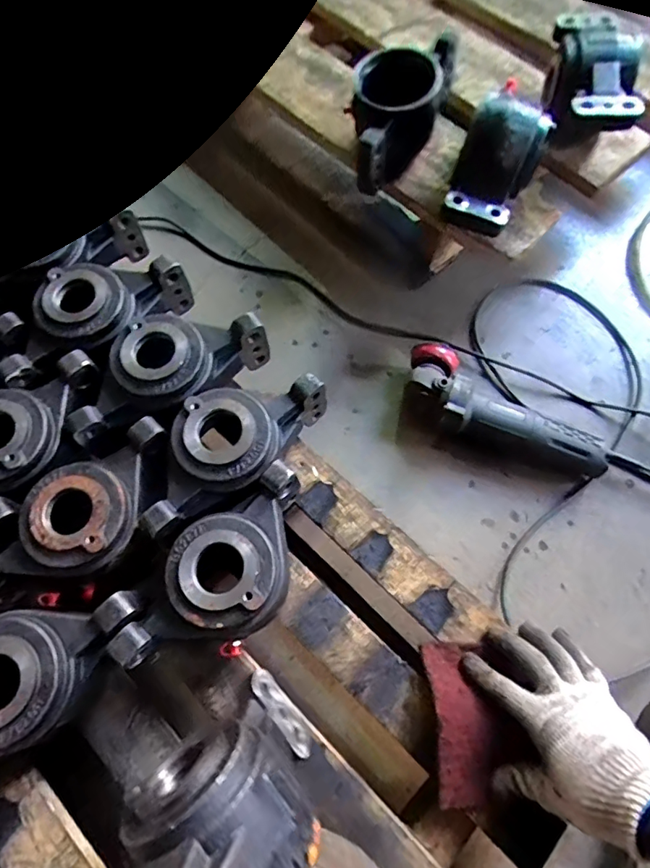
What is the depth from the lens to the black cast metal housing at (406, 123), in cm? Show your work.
Opposite edges: (400, 46), (372, 196)
True size across the view ≈ 19.8 cm
Size in the image = sqrt((400 - 372)^2 + (196 - 46)^2) = 153 px
Focal length ≈ 510 px
Depth = focal length * true size / size in the image = 510 * 19.8 / 153 = 66.0 cm
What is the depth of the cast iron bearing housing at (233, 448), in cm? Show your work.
Opposite edges: (141, 526), (323, 384)
True size across the view ≈ 24.0 cm
Size in the image = sqrt((323 - 141)^2 + (526 - 384)^2) = 231 px
Depth = focal length * true size / size in the image = 510 * 24.0 / 231 = 53.0 cm
